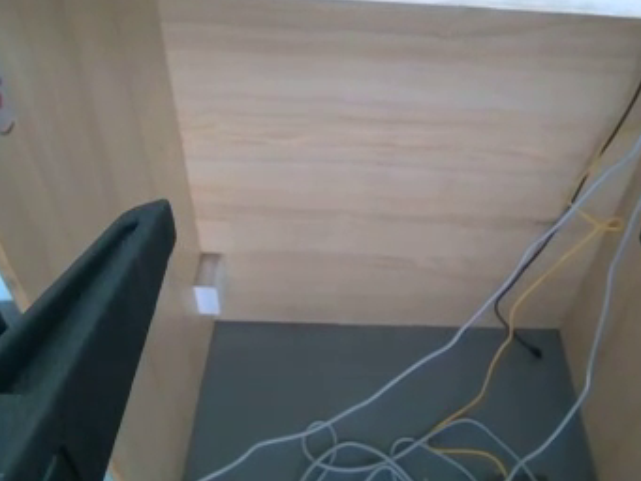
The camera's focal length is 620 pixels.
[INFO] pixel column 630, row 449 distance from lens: 100.5 centimetres
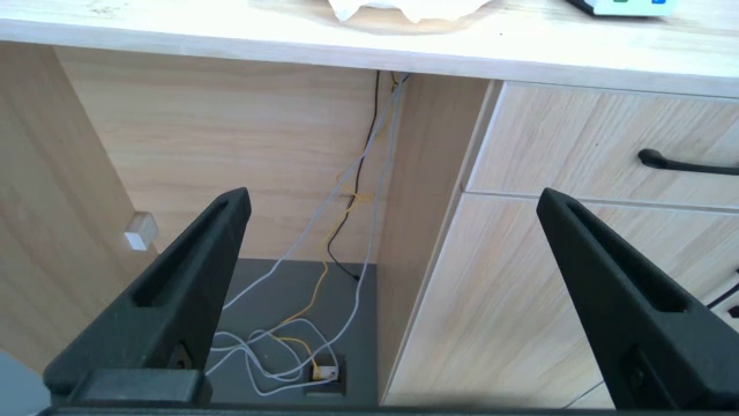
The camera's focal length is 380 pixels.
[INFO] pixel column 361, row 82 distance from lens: 85.1 centimetres
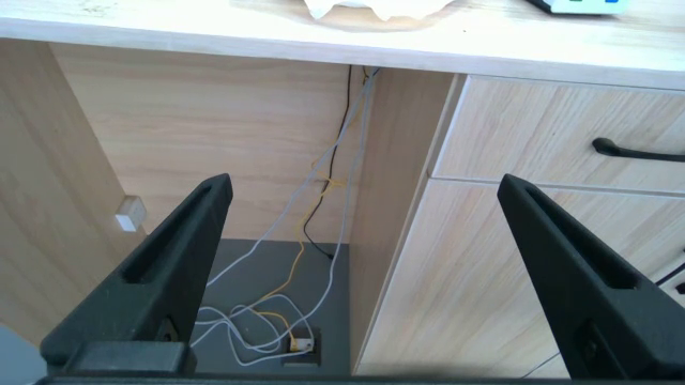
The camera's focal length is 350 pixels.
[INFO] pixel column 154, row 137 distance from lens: 99.0 centimetres
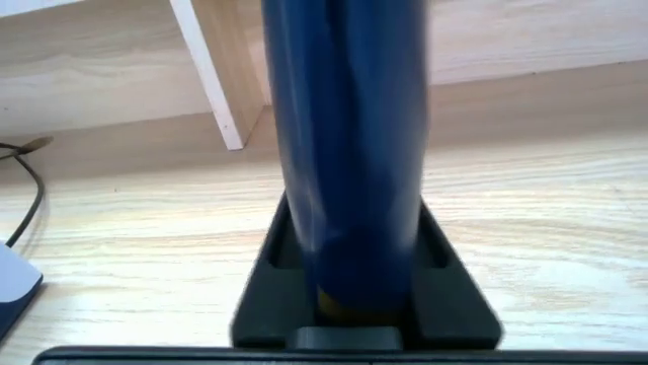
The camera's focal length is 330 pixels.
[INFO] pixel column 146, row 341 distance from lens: 19.7 centimetres
